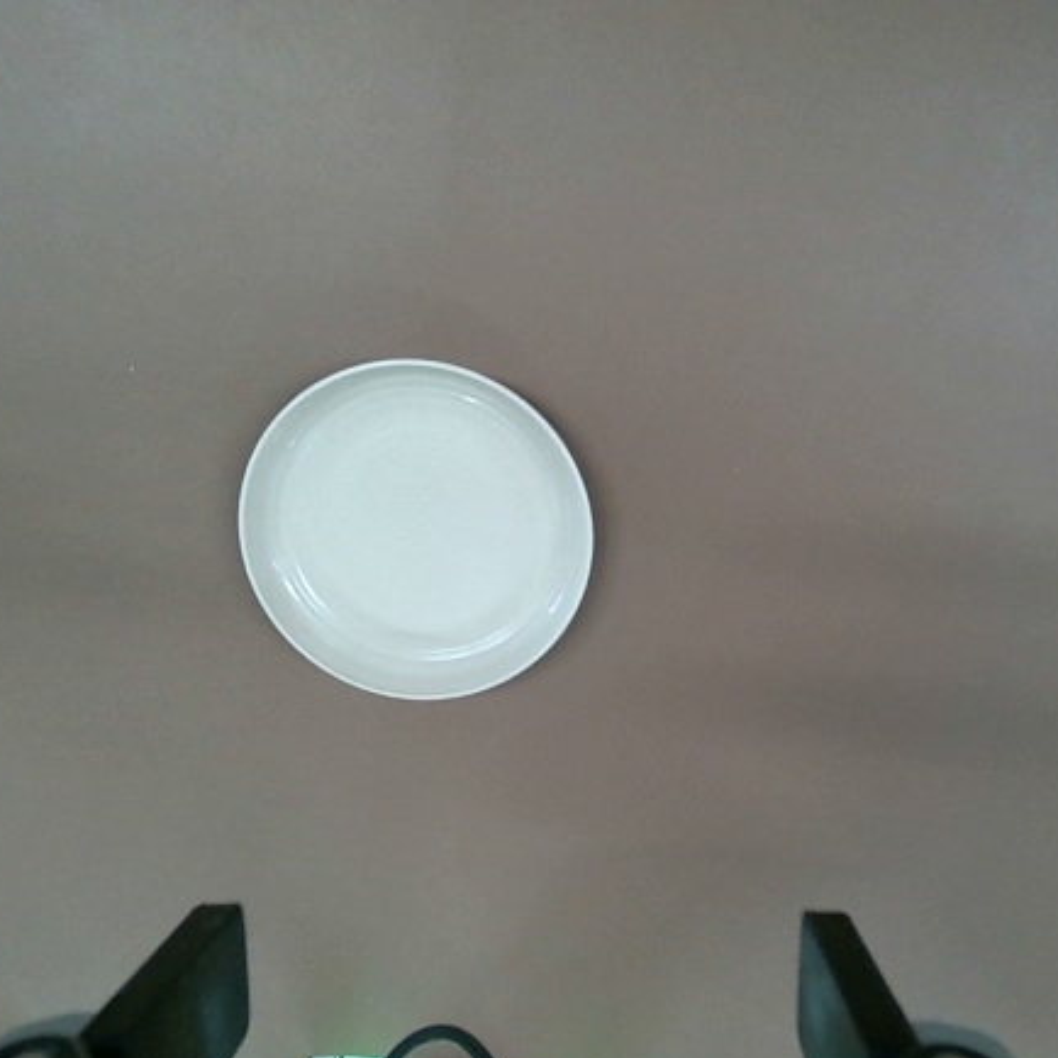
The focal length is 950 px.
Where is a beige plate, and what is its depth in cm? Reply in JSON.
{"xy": [418, 530], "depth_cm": 55.2}
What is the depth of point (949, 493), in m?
0.547
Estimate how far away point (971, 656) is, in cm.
58.0
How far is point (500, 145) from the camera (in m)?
0.487
